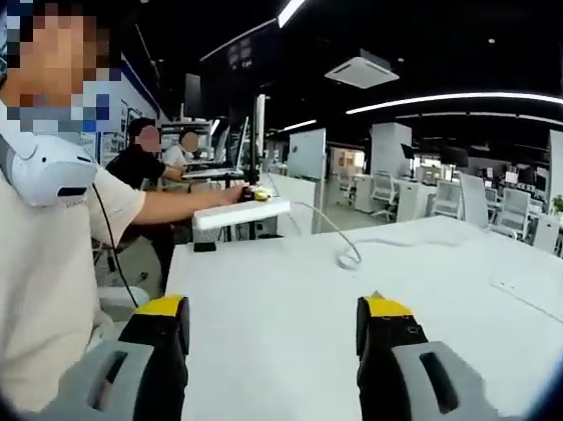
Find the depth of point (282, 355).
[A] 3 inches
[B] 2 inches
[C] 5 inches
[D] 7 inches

D

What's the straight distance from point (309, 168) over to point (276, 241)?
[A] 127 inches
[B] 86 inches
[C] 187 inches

B

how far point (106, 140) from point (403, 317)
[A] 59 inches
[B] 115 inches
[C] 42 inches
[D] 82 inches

B

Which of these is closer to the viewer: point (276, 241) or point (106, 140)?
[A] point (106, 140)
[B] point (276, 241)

B

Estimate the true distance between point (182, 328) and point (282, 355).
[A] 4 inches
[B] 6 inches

B

